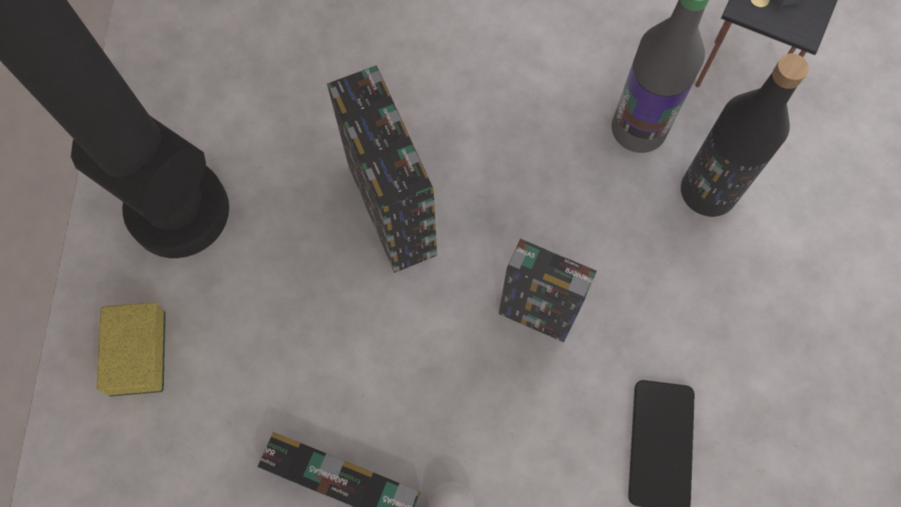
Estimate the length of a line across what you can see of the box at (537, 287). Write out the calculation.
Physical size ≈ 8.8 cm
Edges: (505, 274), (581, 306)
Size in pixels = √((581 − 505)² + (306 − 274)²) = 82 px
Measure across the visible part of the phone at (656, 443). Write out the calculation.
Physical size ≈ 7.1 cm
Edges: (631, 442), (692, 445)
Size in pixels = √((692 − 631)² + (445 − 442)²) = 61 px
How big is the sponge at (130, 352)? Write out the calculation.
Physical size ≈ 10.8 cm
Edges: (130, 394), (132, 304)
Size in pixels = √((132 − 130)² + (394 − 304)²) = 90 px
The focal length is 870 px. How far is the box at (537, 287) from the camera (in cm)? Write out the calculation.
Distance = focal length × physical size / size in pixels = 870 × 8.8 / 82 = 93.4 cm
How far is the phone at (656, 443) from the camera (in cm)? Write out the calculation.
Distance = focal length × physical size / size in pixels = 870 × 7.1 / 61 = 101.3 cm
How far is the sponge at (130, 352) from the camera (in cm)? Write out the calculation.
Distance = focal length × physical size / size in pixels = 870 × 10.8 / 90 = 104.4 cm
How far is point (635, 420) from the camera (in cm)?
103.8
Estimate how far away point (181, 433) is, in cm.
104.3
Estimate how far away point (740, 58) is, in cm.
121.5
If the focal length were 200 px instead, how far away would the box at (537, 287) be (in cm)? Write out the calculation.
Distance = focal length × physical size / size in pixels = 200 × 8.8 / 82 = 21.5 cm
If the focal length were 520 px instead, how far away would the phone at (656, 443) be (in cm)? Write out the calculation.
Distance = focal length × physical size / size in pixels = 520 × 7.1 / 61 = 60.5 cm
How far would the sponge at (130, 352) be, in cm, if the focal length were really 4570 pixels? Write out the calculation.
Distance = focal length × physical size / size in pixels = 4570 × 10.8 / 90 = 548.4 cm
